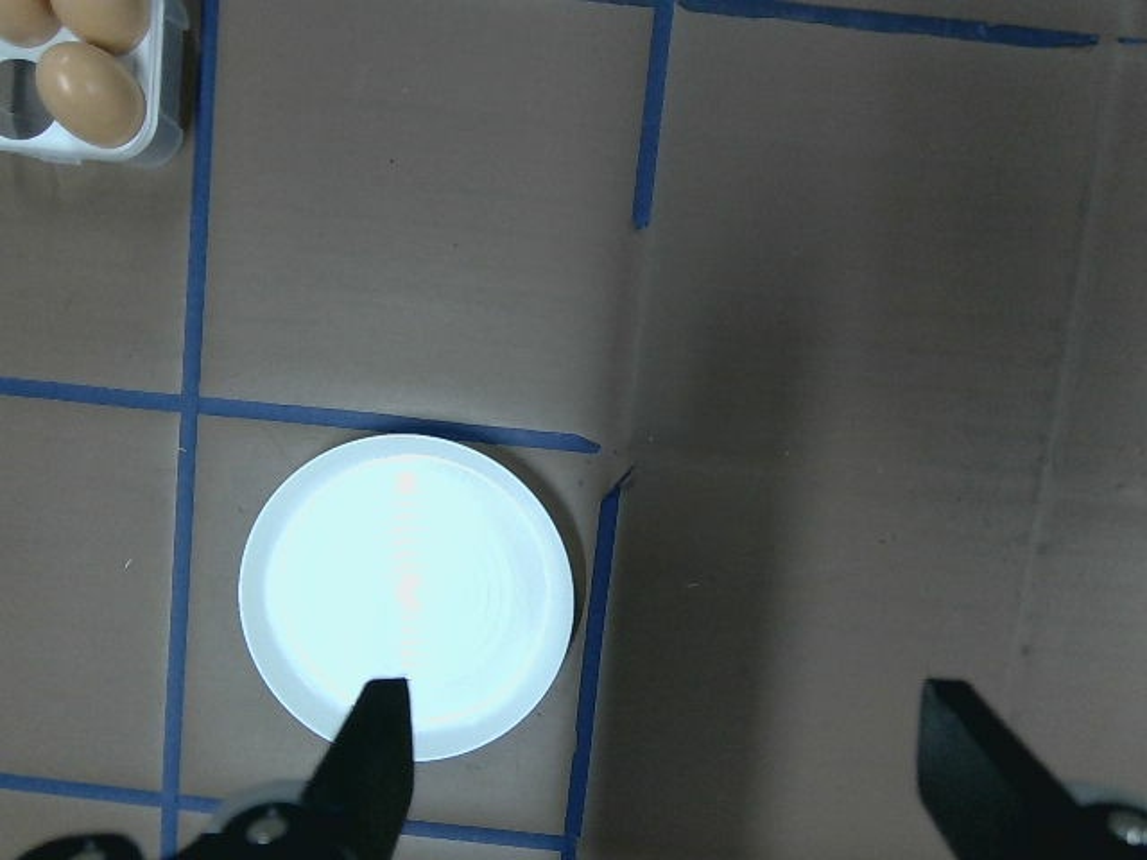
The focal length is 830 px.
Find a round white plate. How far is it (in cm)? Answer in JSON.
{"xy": [404, 559], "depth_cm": 46.0}
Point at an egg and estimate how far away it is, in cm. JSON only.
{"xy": [85, 88], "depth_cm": 38.8}
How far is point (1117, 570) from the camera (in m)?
0.457
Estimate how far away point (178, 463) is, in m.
0.462
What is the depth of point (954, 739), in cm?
12.5
